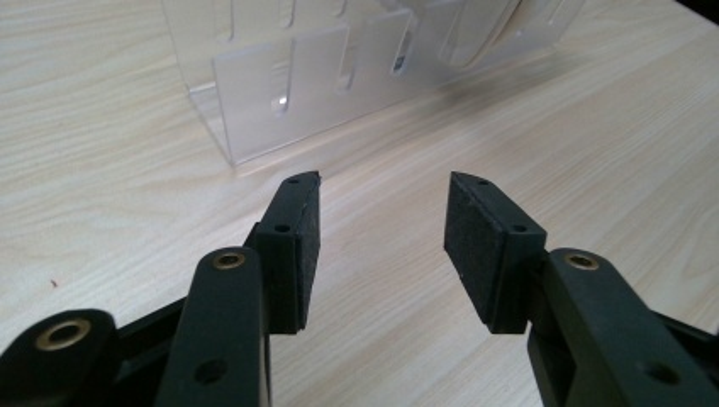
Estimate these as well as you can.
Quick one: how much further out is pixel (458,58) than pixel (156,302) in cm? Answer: Approximately 9.4cm.
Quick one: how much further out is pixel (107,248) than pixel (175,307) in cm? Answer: Approximately 9.2cm.
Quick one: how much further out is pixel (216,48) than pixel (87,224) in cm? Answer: Approximately 4.0cm.
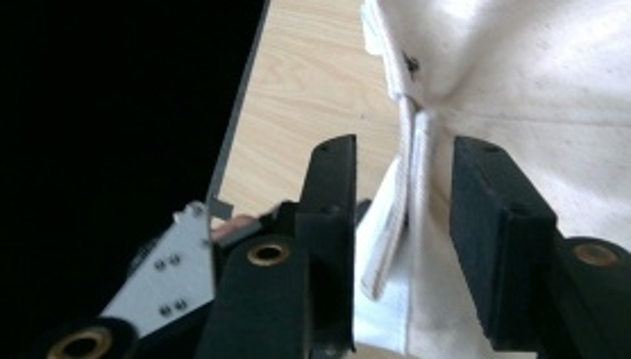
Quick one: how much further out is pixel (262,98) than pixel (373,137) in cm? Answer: Approximately 11.4cm.
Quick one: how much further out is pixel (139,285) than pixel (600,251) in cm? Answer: Approximately 16.9cm.
